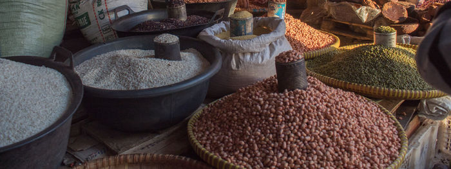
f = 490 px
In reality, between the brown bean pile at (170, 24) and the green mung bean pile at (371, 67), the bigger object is the green mung bean pile.
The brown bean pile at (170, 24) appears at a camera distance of 1.8 m.
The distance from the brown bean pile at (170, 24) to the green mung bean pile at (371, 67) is 0.8 m.
